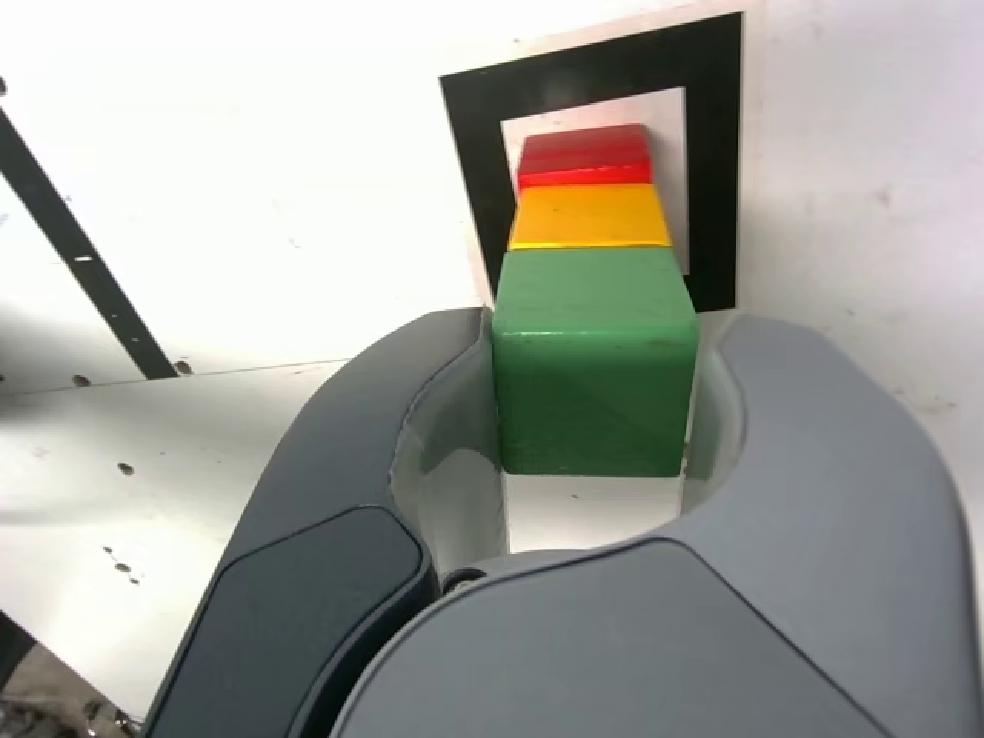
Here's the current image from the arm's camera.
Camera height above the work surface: 21.8 cm
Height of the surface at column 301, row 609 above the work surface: 18.5 cm
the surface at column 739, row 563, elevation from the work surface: 17.9 cm
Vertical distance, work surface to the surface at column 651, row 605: 18.5 cm
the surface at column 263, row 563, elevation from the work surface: 17.9 cm
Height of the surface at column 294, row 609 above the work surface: 18.5 cm
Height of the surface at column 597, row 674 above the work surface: 19.2 cm
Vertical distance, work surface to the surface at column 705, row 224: 0.0 cm
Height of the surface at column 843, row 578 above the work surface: 18.0 cm
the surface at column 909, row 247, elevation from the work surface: 0.0 cm
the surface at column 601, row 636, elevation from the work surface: 18.8 cm
